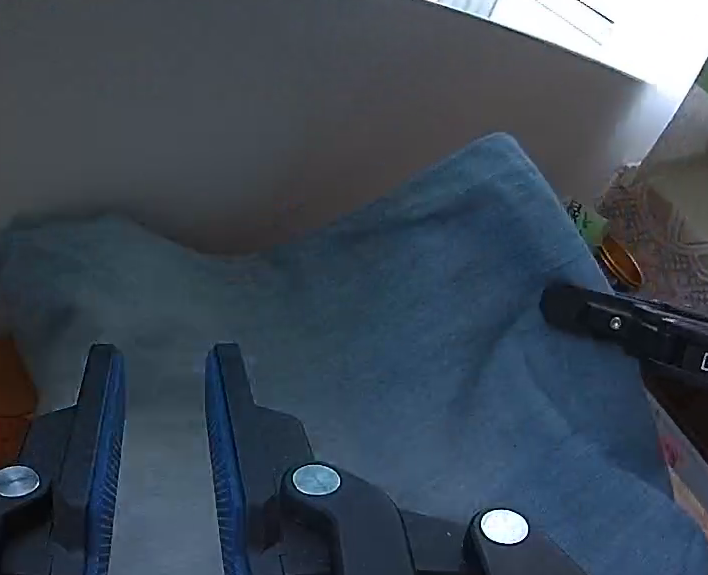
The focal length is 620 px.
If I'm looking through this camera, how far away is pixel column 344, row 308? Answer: Close to 274 mm.
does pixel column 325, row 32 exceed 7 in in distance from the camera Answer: Yes
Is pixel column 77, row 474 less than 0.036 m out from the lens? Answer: No
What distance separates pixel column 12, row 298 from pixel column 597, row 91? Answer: 518 mm
